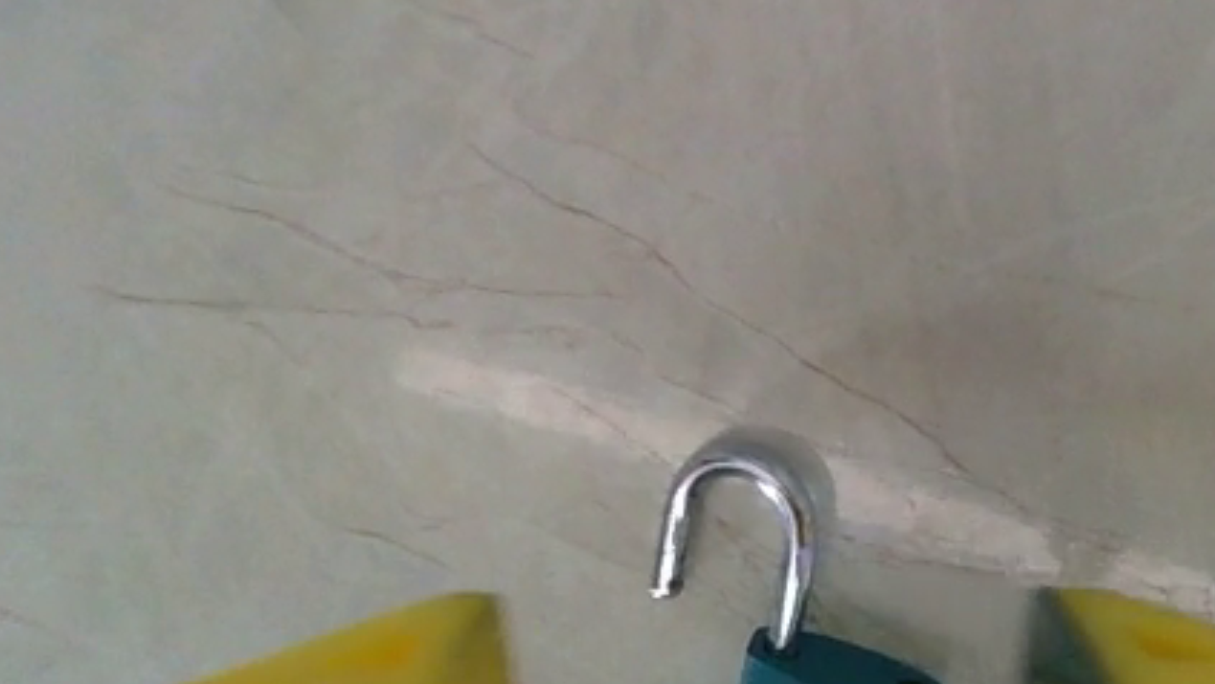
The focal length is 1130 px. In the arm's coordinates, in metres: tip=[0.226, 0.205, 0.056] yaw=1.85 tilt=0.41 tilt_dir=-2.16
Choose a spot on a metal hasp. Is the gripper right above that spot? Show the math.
Metal hasp: pixel (748, 452)
Going straight down, the gripper lands at: (870, 453)
Offset right in the picture ≈ -0.016 m
Offset up in the picture ≈ -0.002 m
Picture right, in the arm's axes = (cos(yaw), sin(yaw)) = (cos(1.85), sin(1.85)) = (-0.276, 0.961)
Picture up, in the arm's axes = (-sin(yaw), cos(yaw)) = (-0.961, -0.276)
Move = offset right · picture right + offset up · picture up = -0.016 · (-0.276, 0.961) + (-0.002) · (-0.961, -0.276) = (0.006, -0.015) m
New position = tip + move = (0.226, 0.205) + (0.006, -0.015) = (0.232, 0.190) m
Distance to move = √(0.006² + (-0.015)²) = 0.016 m
Lined up (within 0.02 m)? 0.016 < 0.02, so yes
